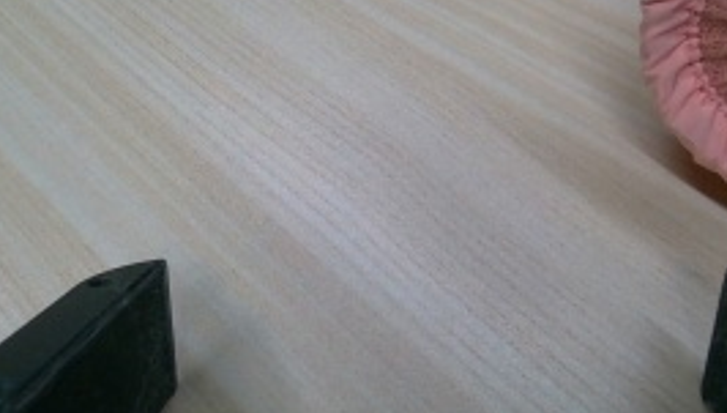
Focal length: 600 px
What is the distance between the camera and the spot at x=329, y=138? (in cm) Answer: 12.4 cm.
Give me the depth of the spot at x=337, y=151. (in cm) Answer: 12.3 cm.
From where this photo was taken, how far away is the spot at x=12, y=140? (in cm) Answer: 12.6 cm.
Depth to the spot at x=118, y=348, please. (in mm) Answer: 70 mm.
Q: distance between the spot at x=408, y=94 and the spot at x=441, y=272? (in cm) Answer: 4.3 cm.
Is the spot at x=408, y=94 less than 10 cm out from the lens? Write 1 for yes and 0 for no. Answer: 0
